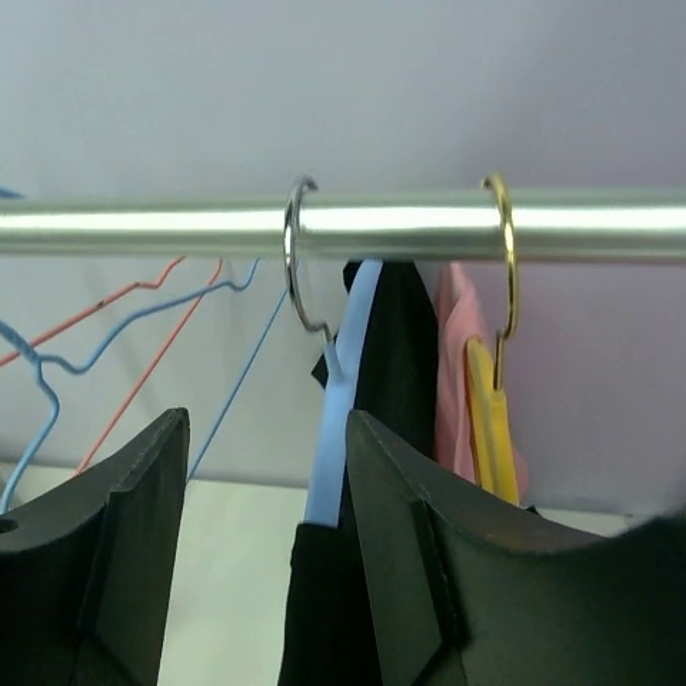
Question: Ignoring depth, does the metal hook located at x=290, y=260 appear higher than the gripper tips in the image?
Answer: Yes.

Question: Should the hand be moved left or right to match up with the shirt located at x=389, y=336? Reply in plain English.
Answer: To reach the shirt located at x=389, y=336, the hand has to go right.

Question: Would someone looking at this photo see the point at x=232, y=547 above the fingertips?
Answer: No.

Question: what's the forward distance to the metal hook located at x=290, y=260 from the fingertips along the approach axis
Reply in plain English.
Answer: The along-axis distance from the fingertips to the metal hook located at x=290, y=260 works out to 4cm.

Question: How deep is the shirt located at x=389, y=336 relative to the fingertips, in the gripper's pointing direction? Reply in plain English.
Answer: The forward distance from the fingertips along the approach axis to the shirt located at x=389, y=336 is 12cm.

